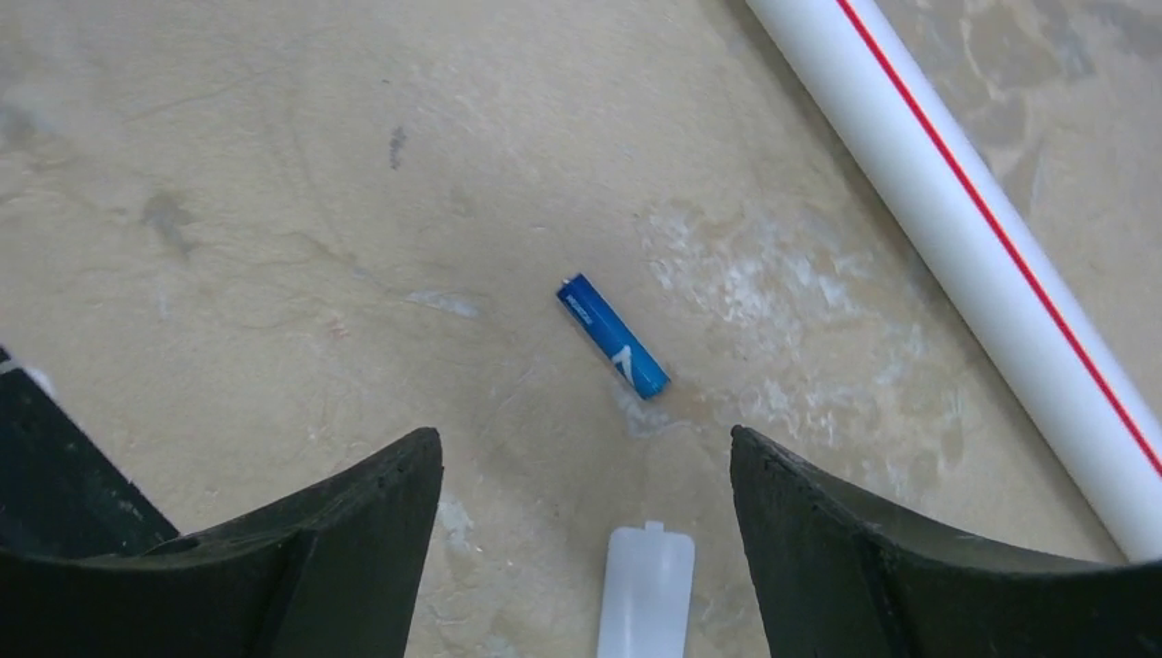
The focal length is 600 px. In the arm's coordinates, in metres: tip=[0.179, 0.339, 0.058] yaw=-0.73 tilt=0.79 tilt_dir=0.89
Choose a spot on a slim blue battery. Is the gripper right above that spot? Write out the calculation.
Slim blue battery: at (578, 295)
Going straight down, the gripper lands at: (591, 417)
Error right in the picture ~ -0.003 m
Error up in the picture ~ 0.038 m
Picture right, in the arm's axes = (cos(yaw), sin(yaw)) = (cos(-0.73), sin(-0.73)) = (0.745, -0.667)
Picture up, in the arm's axes = (-sin(yaw), cos(yaw)) = (0.667, 0.745)
Move = error right * picture right + error up * picture up = -0.003 * (0.745, -0.667) + 0.038 * (0.667, 0.745) = (0.023, 0.030) m
Goal = tip + move = (0.179, 0.339) + (0.023, 0.030) = (0.202, 0.369) m
Length of the move = sqrt(0.023**2 + 0.030**2) = 0.038 m
Lined up (within 0.02 m)? 0.038 >= 0.02, so no
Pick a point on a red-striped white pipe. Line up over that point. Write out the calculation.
Red-striped white pipe: at (833, 34)
Going straight down, the gripper lands at: (591, 417)
Error right in the picture ~ 0.065 m
Error up in the picture ~ 0.104 m
Picture right, in the arm's axes = (cos(yaw), sin(yaw)) = (cos(-0.73), sin(-0.73)) = (0.745, -0.667)
Picture up, in the arm's axes = (-sin(yaw), cos(yaw)) = (0.667, 0.745)
Move = error right * picture right + error up * picture up = 0.065 * (0.745, -0.667) + 0.104 * (0.667, 0.745) = (0.118, 0.034) m
Goal = tip + move = (0.179, 0.339) + (0.118, 0.034) = (0.297, 0.373) m
Length of the move = sqrt(0.118**2 + 0.034**2) = 0.123 m
Lined up to begin with (within 0.02 m)? 0.123 >= 0.02, so no
